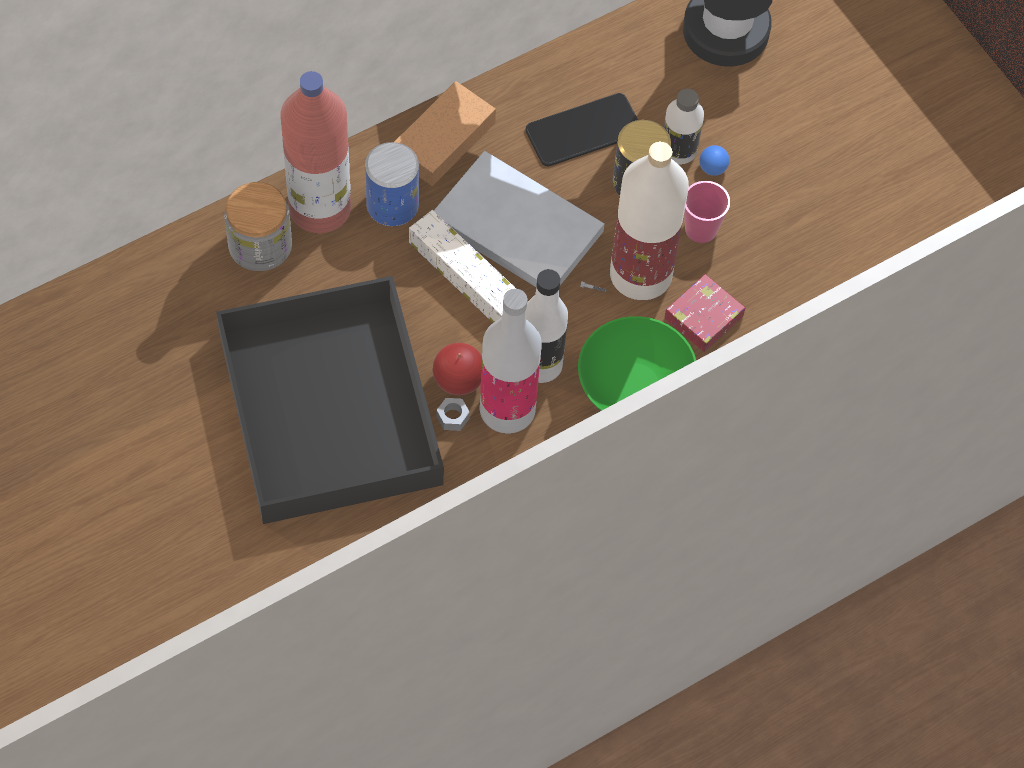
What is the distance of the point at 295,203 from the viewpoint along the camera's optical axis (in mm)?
3383

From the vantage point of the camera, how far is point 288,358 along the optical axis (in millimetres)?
3333

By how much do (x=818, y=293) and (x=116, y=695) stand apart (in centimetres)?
121.1

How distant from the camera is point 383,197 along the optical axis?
3.370 meters

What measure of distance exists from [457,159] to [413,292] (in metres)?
0.224

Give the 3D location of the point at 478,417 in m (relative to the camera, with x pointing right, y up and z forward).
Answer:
(-0.045, -0.045, 3.305)

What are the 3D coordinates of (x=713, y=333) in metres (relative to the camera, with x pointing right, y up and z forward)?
(0.276, 0.069, 3.346)

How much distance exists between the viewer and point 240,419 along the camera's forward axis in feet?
10.615

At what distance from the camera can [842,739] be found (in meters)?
3.974

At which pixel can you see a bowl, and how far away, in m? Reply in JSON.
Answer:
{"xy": [629, 358], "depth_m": 3.349}

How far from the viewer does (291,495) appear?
323.9cm

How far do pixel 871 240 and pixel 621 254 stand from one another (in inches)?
15.14

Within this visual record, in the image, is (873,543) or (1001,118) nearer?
(1001,118)

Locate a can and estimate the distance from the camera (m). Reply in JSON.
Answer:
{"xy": [392, 183], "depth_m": 3.342}

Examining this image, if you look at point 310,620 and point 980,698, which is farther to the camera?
point 980,698

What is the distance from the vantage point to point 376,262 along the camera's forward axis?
341.1cm

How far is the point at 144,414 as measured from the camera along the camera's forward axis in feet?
10.794

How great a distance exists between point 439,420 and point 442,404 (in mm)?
23
